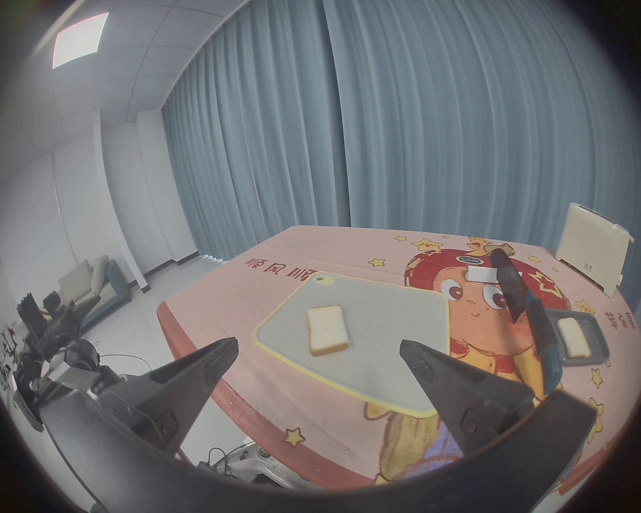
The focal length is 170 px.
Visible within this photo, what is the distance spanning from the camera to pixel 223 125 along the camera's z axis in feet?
4.240

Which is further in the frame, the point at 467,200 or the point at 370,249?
the point at 467,200

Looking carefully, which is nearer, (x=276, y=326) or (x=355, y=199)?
(x=276, y=326)

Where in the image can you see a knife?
[528, 301]

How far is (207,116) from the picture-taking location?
1.330m

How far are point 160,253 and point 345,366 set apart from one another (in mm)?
3792

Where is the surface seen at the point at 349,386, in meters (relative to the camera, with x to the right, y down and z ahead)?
(0.031, 0.136, 0.155)

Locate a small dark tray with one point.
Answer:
[597,333]

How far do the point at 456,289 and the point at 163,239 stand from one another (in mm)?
3837

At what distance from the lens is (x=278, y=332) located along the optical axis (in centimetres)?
23.6

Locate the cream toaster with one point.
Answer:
(595, 248)

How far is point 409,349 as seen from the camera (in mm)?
83

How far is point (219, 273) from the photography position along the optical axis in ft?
1.461

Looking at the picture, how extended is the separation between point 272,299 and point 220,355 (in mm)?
241

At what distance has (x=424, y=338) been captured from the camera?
0.187m

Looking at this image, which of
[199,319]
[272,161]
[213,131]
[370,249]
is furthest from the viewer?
[213,131]

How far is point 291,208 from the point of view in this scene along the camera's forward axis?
134.8cm

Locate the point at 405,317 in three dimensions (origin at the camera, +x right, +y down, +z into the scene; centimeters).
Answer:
(12.1, 8.5, 22.4)

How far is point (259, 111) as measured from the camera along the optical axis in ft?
3.424

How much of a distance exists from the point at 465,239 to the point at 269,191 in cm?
139.2
